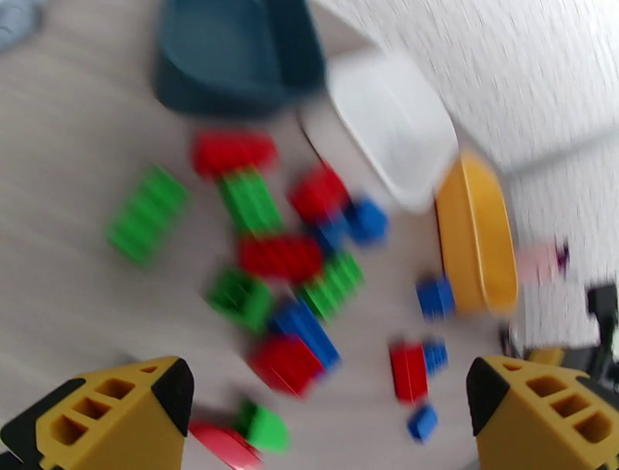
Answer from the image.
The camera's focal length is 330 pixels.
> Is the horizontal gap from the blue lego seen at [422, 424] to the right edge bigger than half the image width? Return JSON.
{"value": "no"}
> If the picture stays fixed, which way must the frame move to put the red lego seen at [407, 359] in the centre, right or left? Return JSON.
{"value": "right"}
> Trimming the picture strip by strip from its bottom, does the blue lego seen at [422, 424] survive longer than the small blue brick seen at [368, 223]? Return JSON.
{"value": "no"}
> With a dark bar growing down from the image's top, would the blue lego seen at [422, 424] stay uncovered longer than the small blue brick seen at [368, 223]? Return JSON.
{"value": "yes"}
